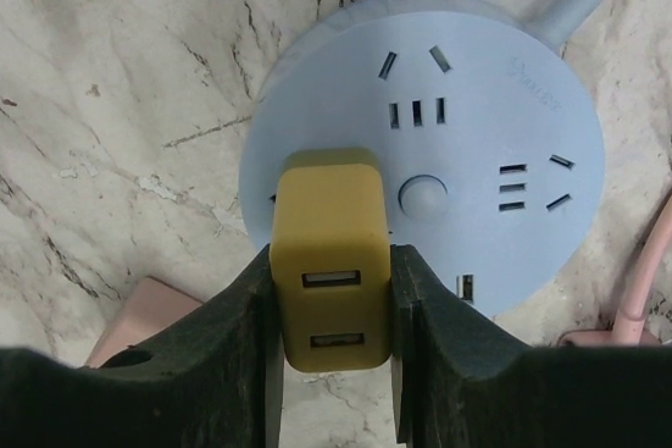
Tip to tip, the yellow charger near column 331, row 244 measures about five centimetres.
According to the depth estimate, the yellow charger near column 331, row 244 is eleven centimetres from the camera.
